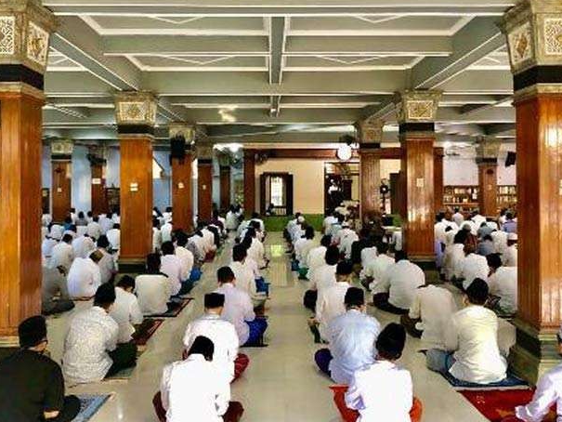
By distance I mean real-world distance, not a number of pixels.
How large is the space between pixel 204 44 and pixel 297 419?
477 centimetres

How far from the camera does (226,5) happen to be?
4.83 m

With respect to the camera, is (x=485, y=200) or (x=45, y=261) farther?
(x=485, y=200)

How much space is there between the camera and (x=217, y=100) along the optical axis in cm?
1130

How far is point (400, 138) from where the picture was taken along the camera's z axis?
949 cm

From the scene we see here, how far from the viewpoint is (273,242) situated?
57.0 feet

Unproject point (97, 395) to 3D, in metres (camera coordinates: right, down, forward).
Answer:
(-1.48, 1.48, 4.56)

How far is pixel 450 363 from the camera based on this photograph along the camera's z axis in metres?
5.01

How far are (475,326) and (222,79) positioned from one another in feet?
20.2

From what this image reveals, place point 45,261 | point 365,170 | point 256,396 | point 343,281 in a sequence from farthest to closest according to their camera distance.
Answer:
1. point 365,170
2. point 45,261
3. point 343,281
4. point 256,396

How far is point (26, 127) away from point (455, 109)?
10598 mm

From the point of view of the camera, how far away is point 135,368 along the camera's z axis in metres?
5.25

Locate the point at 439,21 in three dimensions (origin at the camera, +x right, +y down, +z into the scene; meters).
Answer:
(1.83, -2.18, 6.54)

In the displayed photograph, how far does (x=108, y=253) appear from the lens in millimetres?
9313

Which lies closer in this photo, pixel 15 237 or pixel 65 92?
pixel 15 237

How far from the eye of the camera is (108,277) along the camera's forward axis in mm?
9045

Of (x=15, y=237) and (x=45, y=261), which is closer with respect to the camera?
(x=15, y=237)

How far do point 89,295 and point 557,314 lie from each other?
626 centimetres

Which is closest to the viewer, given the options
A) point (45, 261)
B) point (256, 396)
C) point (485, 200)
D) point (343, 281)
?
point (256, 396)

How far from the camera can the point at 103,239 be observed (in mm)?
10081

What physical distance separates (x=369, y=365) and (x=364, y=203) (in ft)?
34.3

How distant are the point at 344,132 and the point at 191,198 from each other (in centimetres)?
544

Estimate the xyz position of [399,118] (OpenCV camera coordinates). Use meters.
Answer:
(1.98, -1.54, 9.46)
